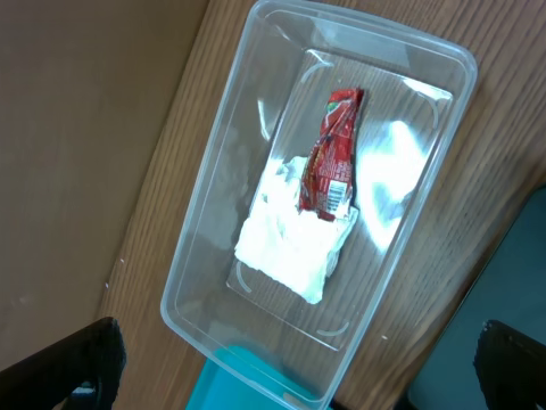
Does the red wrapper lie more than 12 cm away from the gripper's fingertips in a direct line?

Yes.

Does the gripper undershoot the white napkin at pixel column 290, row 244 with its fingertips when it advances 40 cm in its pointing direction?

No.

